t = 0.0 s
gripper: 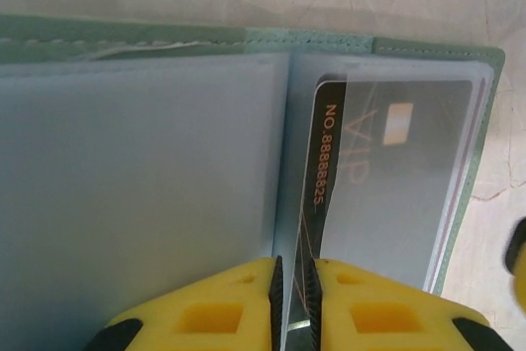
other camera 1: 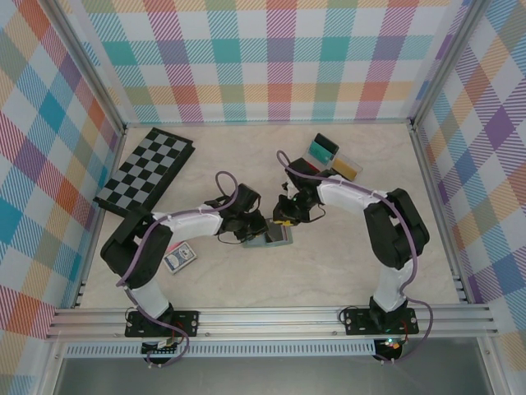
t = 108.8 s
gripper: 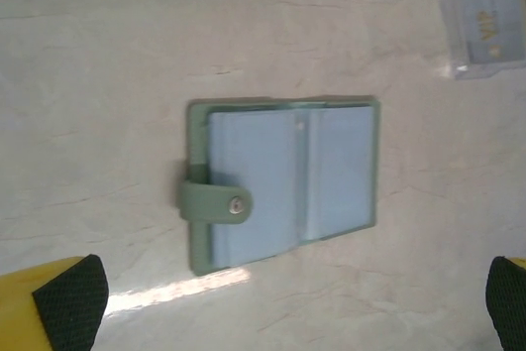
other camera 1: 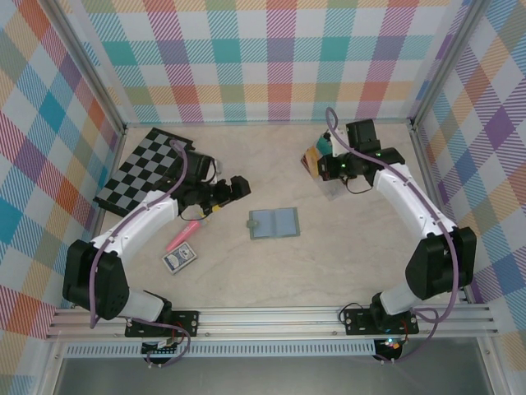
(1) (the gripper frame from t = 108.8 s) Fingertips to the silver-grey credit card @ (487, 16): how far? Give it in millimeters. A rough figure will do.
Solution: 343 mm
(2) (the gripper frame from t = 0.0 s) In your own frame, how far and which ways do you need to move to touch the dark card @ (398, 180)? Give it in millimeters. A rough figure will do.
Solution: Right by 28 mm / up by 14 mm / forward by 21 mm
